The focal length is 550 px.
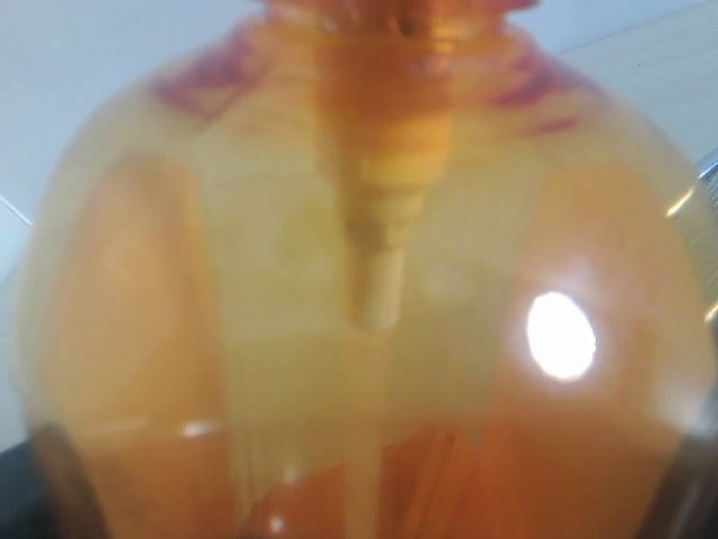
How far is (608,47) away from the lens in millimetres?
424

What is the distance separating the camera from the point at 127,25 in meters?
0.45

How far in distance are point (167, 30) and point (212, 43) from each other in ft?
0.12

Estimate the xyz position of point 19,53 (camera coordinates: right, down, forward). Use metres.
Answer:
(-0.292, -0.166, 0.484)

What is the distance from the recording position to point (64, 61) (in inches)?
19.06

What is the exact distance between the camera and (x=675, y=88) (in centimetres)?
36.7

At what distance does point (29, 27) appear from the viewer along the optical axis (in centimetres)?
46.7

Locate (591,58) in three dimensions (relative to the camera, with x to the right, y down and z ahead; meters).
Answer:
(0.181, -0.143, 0.430)

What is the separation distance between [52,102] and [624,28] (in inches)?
19.43

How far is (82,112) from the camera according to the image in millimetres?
522

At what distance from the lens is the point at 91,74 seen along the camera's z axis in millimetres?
491

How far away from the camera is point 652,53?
1.312 ft

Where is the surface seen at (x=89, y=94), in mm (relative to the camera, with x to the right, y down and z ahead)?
(-243, -136, 507)

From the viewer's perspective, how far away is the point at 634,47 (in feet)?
1.35
